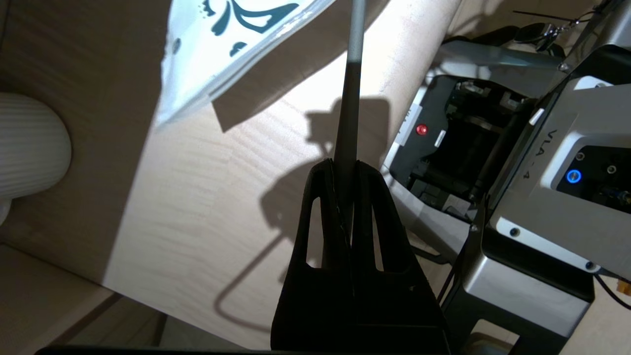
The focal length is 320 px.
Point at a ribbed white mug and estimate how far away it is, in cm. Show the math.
Position in the image: (36, 149)
Edge pixels: (35, 100), (35, 192)
Size in the image = 192 - 100 = 92 px
Physical size ≈ 7.9 cm
Distance from the camera = focal length * physical size / size in the image = 320 * 7.9 / 92 = 27.5 cm
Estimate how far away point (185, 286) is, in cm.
31.4
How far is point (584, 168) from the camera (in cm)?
36.8
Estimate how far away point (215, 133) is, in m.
0.28
